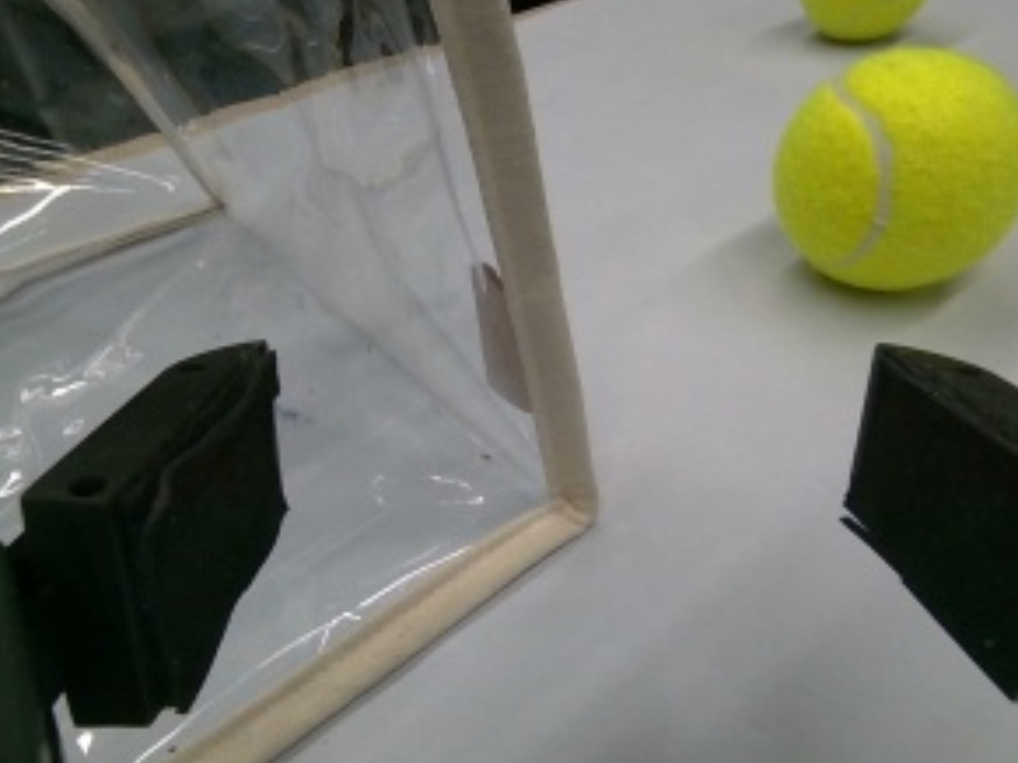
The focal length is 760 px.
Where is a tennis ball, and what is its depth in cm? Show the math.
Position in the image: (904, 166)
Edge pixels: (902, 50), (902, 288)
Apparent size = 288 - 50 = 238 px
True size ≈ 6.4 cm
Distance from the camera = focal length · true size / apparent size = 760 · 6.4 / 238 = 20.4 cm
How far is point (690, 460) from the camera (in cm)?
19.0
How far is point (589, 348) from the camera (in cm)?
23.0
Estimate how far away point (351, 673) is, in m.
0.15
